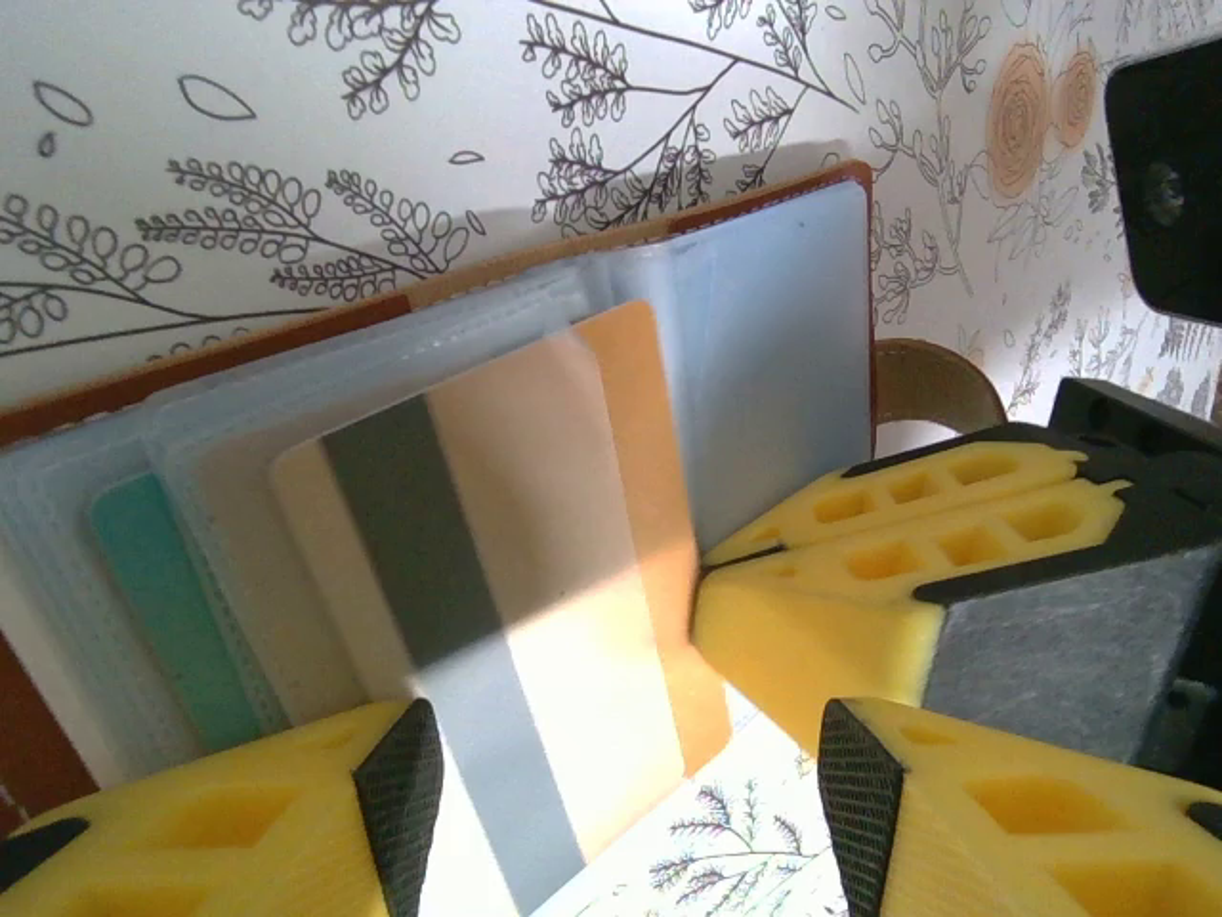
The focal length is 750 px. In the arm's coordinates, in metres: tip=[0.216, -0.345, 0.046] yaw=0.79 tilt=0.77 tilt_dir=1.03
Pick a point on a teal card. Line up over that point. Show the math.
Teal card: pixel (172, 614)
Going straight down, the gripper lands at: (542, 674)
Error right in the picture: about -0.043 m
Error up in the picture: about 0.024 m
Picture right, in the arm's axes = (cos(yaw), sin(yaw)) = (cos(0.79), sin(0.79)) = (0.704, 0.710)
Picture up, in the arm's axes = (-sin(yaw), cos(yaw)) = (-0.710, 0.704)
Move = error right * picture right + error up * picture up = -0.043 * (0.704, 0.710) + 0.024 * (-0.710, 0.704) = (-0.047, -0.014) m
Target = tip + move = (0.216, -0.345) + (-0.047, -0.014) = (0.169, -0.359) m
Distance to move = sqrt((-0.047)^2 + (-0.014)^2) = 0.049 m
Lined up before moving (within 0.02 m)? 0.049 >= 0.02, so no
